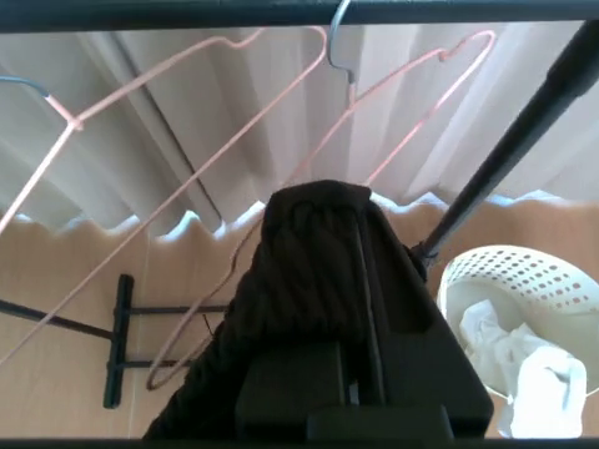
Is the point at 129,241 or is the point at 82,187 the farther one from the camera?
point at 129,241

What's the distance to the point at 533,262 from the camera position? Give it in cm.
107

the point at 587,400 further than 200 cm from cam
Yes or no?
no

Check: the point at 517,243 nearer than 89 cm to camera? Yes or no?
no

What's the depth of the point at 182,299 in this frame? Give it in cm.
134

the depth at the point at 14,356? Give it in cm.
129

